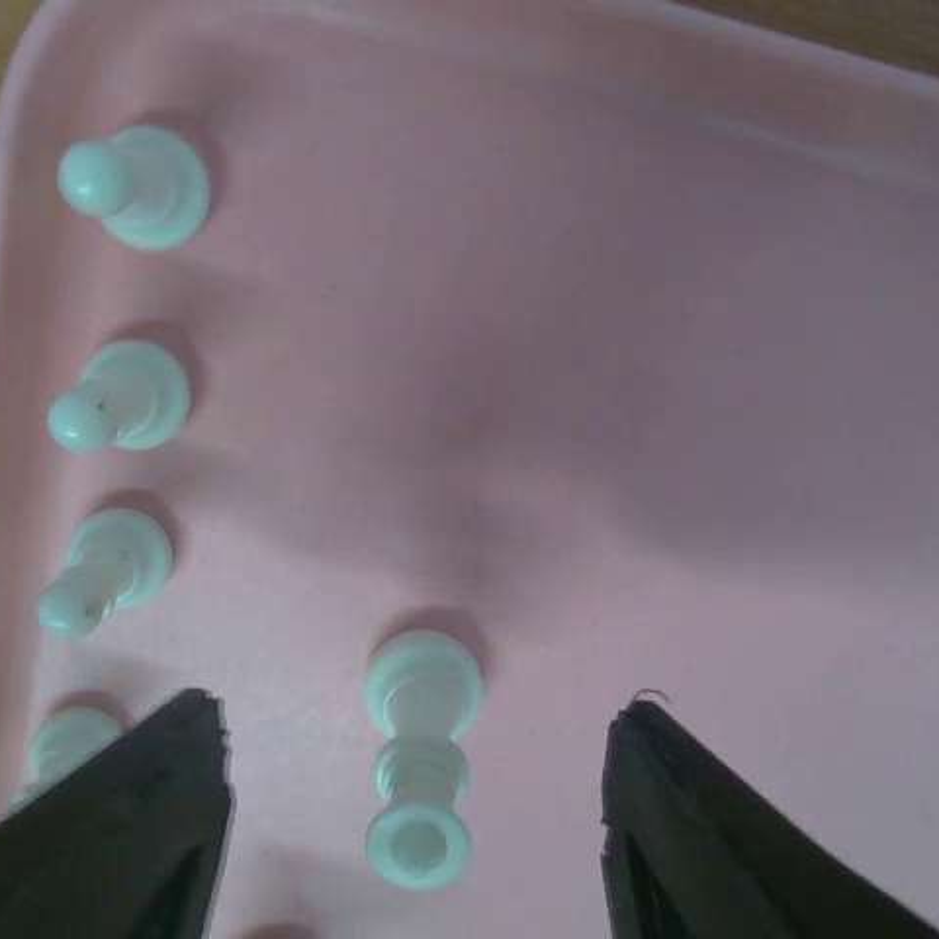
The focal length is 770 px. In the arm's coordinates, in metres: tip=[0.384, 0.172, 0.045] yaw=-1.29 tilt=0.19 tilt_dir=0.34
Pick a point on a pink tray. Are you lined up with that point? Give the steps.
Pink tray: at (603, 327)
Spot straight below the gripper: (424, 739)
Error right in the image ≈ 0.025 m
Error up in the image ≈ 0.048 m
Image right, in the arm's axes = (cos(yaw), sin(yaw)) = (cos(-1.29), sin(-1.29)) = (0.277, -0.961)
Image up, in the arm's axes = (-sin(yaw), cos(yaw)) = (0.961, 0.277)
Move = error right × image right + error up × image up = 0.025 × (0.277, -0.961) + 0.048 × (0.961, 0.277) = (0.053, -0.011) m
Target = tip + move = (0.384, 0.172) + (0.053, -0.011) = (0.437, 0.161) m
Distance to move = √(0.053² + (-0.011)²) = 0.054 m
Lined up (within 0.02 m)? 0.054 ≥ 0.02, so no
